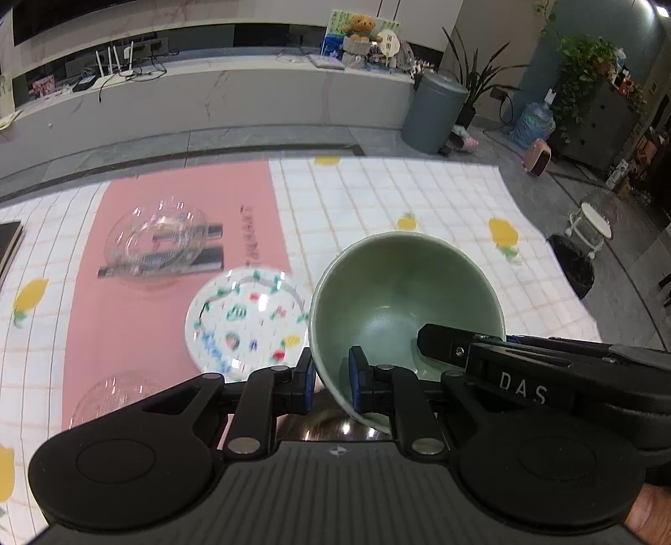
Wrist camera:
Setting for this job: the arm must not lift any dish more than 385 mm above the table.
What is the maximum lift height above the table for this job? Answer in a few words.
385 mm
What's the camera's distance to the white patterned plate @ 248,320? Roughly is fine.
roughly 33cm
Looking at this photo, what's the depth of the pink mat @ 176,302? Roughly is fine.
roughly 33cm
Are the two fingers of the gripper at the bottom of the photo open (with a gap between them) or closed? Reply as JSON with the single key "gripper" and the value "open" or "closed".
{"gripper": "open"}
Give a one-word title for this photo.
Tableware
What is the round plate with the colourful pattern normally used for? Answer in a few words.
Serving food
